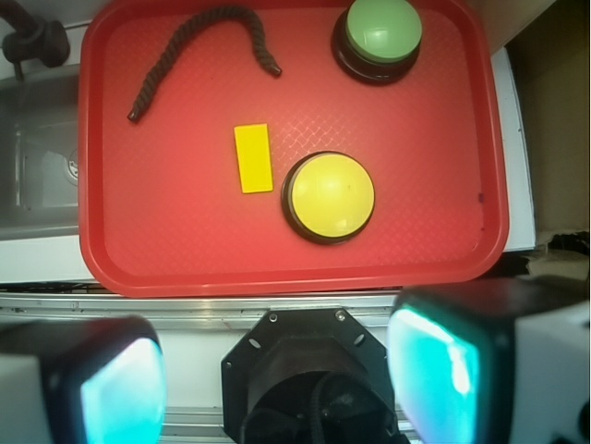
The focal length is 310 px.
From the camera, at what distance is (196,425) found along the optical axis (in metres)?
0.279

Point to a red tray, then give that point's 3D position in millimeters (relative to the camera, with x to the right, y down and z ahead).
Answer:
[120,231], at (-153, 5, 286)

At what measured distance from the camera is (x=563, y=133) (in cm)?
27.4

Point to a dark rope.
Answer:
[180,36]

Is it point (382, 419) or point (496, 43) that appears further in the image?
point (496, 43)

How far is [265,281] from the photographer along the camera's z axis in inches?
11.07

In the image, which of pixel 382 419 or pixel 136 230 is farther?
pixel 136 230

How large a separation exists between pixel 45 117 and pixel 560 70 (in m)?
0.521

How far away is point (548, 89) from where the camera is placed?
0.928 feet

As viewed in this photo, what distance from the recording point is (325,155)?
0.266 meters

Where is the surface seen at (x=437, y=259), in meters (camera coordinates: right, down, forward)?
(0.153, 0.032, 0.293)

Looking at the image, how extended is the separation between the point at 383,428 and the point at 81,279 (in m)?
0.289

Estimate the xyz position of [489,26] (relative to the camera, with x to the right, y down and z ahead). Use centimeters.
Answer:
(21.6, -20.6, 28.7)

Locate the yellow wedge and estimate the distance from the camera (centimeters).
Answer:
[253,158], 28.2 centimeters

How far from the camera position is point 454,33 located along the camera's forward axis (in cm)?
30.4

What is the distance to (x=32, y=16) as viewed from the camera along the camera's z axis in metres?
0.267

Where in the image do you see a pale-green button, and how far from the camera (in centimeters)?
(378, 39), 26.4 centimeters

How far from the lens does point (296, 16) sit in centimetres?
29.9

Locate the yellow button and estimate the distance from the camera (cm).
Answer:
(329, 196), 26.3 cm

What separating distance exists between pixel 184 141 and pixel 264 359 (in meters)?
0.213

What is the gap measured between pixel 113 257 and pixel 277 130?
199mm
